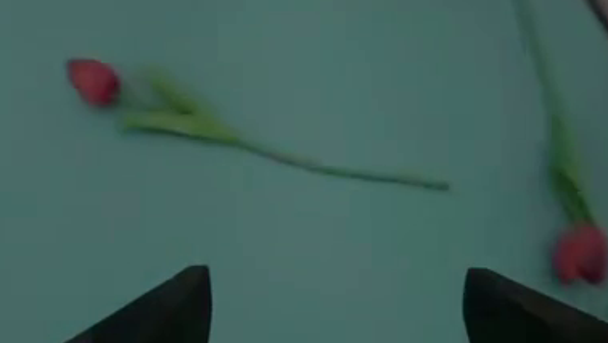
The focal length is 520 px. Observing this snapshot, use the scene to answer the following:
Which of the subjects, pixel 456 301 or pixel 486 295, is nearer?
pixel 486 295

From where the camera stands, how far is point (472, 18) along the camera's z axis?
0.508 m

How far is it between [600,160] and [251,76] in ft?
1.008

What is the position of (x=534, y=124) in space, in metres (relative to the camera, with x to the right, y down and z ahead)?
(0.199, -0.040, 0.454)

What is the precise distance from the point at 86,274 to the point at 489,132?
348mm

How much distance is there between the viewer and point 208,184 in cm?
42.2

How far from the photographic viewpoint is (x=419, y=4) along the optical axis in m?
0.516

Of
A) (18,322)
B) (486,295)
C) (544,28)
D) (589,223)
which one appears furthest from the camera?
(544,28)

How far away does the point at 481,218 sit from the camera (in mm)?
414

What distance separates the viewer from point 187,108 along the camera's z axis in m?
0.446

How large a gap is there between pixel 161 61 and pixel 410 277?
0.289m

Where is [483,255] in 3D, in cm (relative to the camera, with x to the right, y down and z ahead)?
(13.9, 6.5, 40.1)

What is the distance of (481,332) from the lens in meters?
0.097

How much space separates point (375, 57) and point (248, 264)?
22.5 cm

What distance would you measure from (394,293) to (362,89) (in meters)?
0.184

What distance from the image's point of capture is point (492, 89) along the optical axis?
471 millimetres

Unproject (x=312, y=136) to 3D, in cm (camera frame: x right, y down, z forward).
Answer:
(0.7, -2.9, 44.5)

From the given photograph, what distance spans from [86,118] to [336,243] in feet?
0.790

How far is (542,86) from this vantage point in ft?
1.548

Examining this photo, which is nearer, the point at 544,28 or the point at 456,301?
the point at 456,301

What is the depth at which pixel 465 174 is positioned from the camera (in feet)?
1.418

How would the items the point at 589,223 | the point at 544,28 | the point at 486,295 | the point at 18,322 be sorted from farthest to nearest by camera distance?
the point at 544,28
the point at 589,223
the point at 18,322
the point at 486,295

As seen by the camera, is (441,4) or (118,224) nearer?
(118,224)
